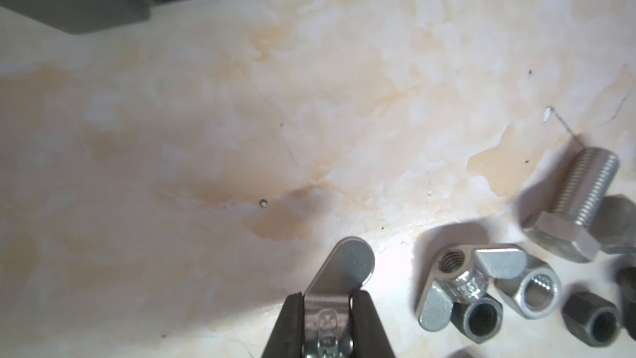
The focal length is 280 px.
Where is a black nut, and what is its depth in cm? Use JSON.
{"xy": [592, 320], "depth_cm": 13.5}
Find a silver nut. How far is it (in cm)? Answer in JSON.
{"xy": [532, 293], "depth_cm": 13.3}
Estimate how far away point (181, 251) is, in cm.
11.5
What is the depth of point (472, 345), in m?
0.139
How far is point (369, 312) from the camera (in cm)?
8.1
